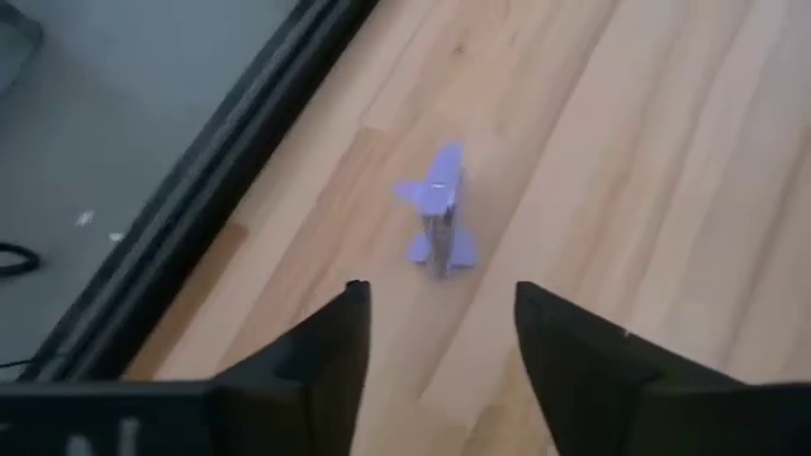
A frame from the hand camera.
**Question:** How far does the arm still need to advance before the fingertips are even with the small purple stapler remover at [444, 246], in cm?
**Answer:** 6.7

